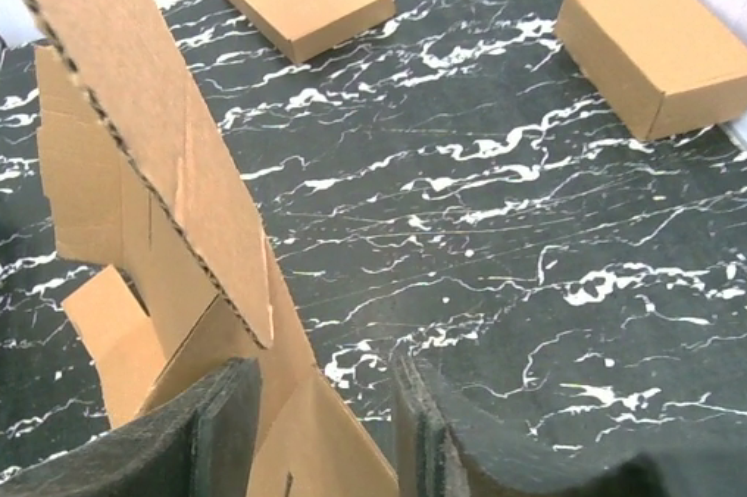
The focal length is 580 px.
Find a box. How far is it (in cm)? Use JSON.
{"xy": [672, 71], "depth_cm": 48.1}
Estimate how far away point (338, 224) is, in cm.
50.6
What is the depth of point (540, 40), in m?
0.600
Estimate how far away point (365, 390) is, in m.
0.421
